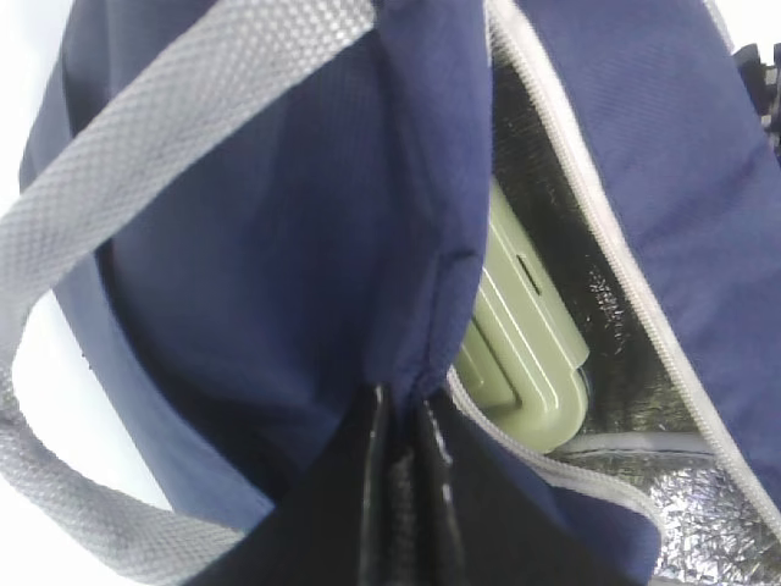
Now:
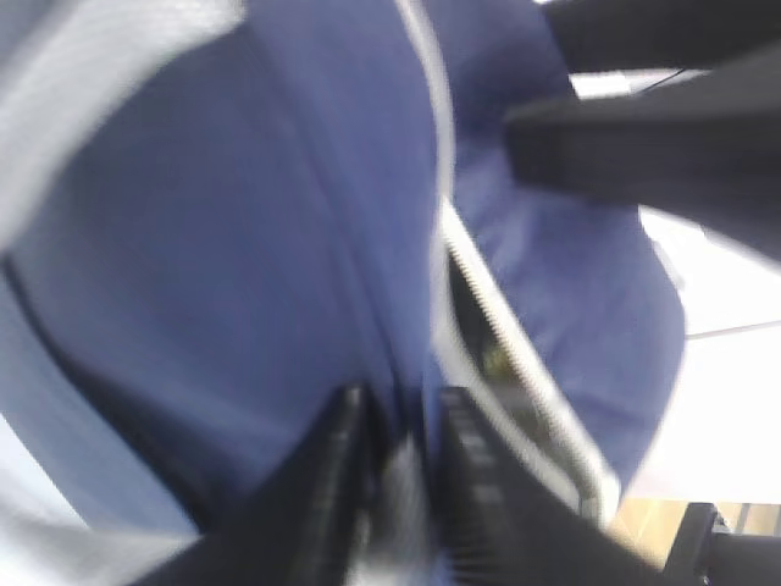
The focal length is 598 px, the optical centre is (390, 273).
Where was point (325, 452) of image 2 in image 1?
on the gripper
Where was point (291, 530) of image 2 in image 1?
on the gripper
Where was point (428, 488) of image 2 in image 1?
on the gripper
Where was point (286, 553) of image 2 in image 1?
on the gripper
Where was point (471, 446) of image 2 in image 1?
on the gripper
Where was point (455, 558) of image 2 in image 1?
on the gripper
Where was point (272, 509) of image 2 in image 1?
on the gripper
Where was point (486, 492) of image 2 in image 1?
on the gripper
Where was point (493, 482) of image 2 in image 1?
on the gripper
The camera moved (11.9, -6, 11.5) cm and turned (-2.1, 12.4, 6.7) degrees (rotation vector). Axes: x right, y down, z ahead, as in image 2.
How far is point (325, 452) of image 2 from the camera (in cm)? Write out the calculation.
Match in image 1: it moves with the camera, so can't triangulate
Depth by eye ~ 9.0 cm
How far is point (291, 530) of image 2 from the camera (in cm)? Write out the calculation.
Match in image 1: it moves with the camera, so can't triangulate
Depth by eye ~ 7.1 cm
